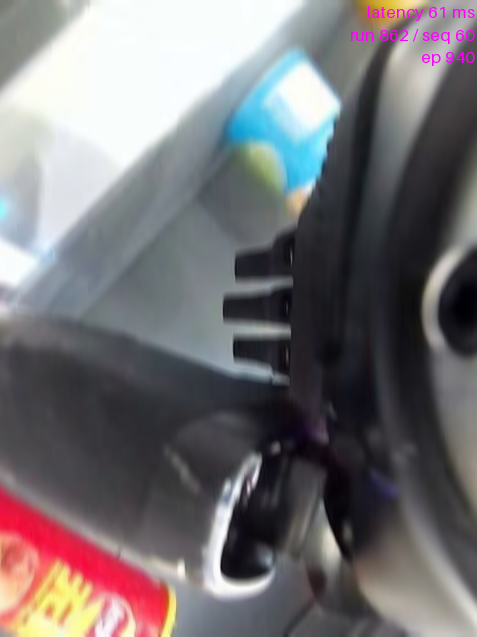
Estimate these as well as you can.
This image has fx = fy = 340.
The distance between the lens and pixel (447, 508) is 0.039 m.
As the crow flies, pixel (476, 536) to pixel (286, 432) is 0.029 m.
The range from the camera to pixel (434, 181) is 0.044 m.
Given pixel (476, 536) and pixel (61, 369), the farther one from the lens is pixel (61, 369).
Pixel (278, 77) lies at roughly 0.205 m from the camera.
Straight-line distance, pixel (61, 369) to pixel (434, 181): 0.074 m.
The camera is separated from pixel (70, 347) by 0.076 m.
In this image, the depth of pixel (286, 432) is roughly 0.059 m.
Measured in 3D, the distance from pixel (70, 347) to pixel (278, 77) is 0.203 m.
